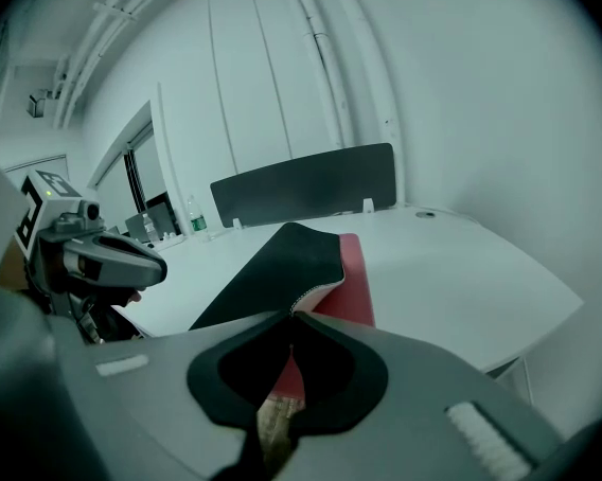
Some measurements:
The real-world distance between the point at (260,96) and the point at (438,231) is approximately 87.9cm.
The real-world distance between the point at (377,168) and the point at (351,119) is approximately 25.4cm.
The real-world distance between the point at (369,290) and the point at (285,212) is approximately 50.6cm.
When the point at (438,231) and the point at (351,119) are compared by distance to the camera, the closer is the point at (438,231).
